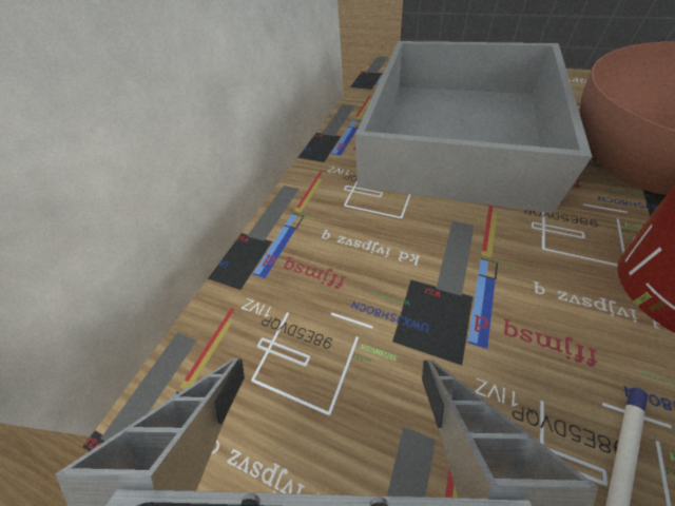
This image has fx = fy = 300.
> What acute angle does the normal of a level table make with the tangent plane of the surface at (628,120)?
3 deg
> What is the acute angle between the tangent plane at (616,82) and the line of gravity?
24 deg
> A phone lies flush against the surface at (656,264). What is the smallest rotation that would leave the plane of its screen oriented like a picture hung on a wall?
8 deg
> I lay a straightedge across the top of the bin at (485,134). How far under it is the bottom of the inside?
0.05 m
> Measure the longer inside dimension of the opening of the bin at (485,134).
0.20 m
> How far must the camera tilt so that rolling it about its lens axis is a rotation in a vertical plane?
53 deg
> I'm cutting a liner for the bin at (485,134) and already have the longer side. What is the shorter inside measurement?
0.17 m
